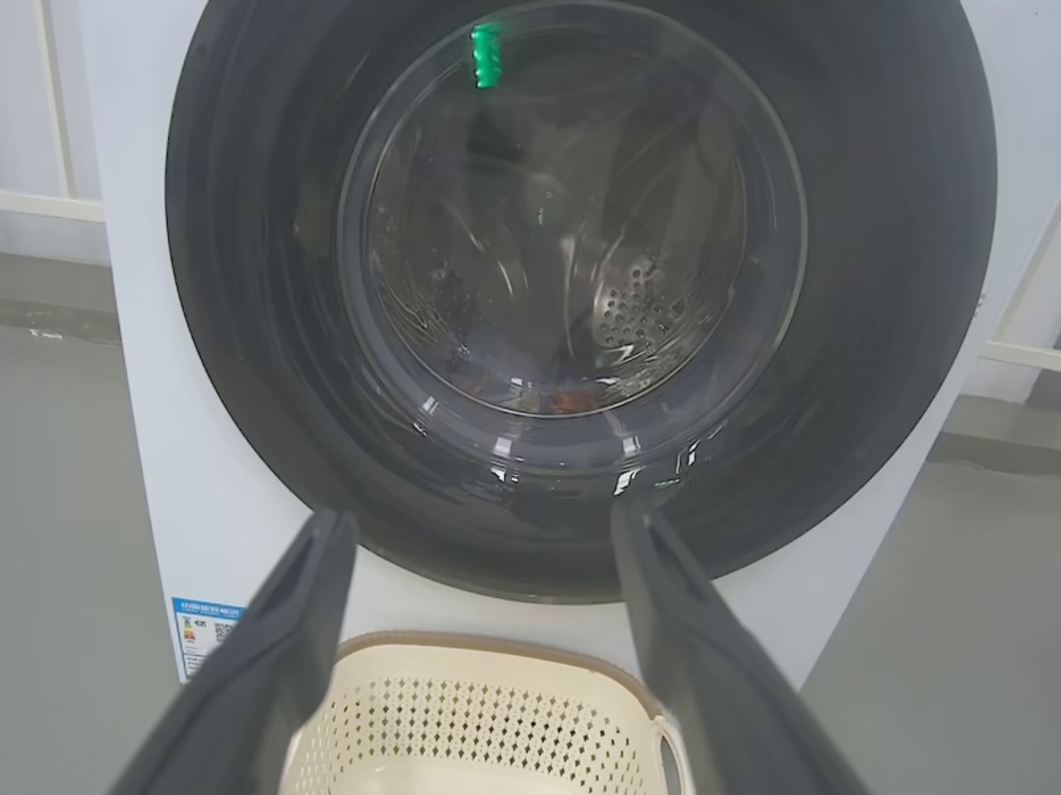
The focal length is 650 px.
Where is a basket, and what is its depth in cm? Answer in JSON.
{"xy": [478, 733], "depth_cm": 55.3}
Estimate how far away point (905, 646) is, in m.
0.763
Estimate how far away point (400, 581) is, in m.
0.514
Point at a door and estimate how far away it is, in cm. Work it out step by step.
Pixel: (252, 270)
Endpoints: (173, 271), (984, 271)
Span in pixels = 984 - 173 = 811 px
True span: about 45.2 cm
Distance = focal length * true span / span in pixels = 650 * 45.2 / 811 = 36.2 cm
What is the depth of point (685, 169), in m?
0.377
